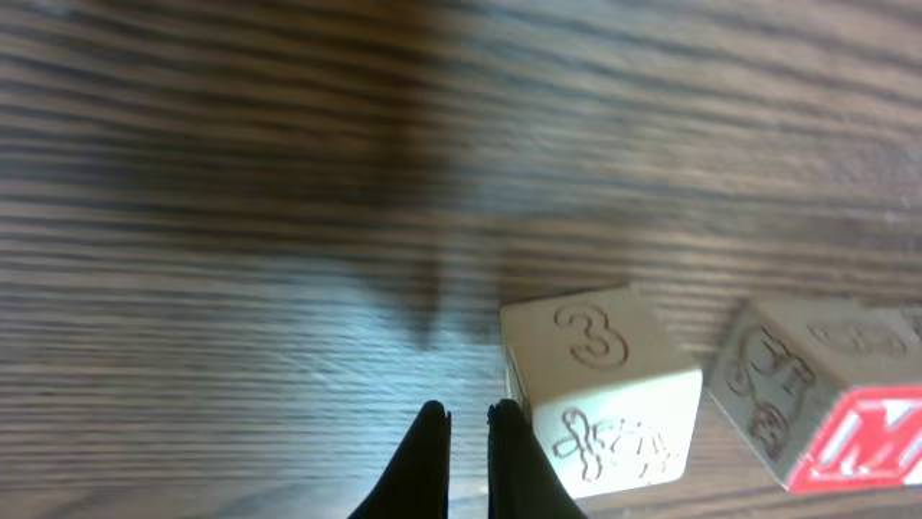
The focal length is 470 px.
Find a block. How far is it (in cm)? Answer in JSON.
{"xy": [602, 376], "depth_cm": 8.6}
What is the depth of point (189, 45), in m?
0.073
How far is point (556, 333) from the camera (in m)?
0.096
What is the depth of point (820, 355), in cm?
9.3
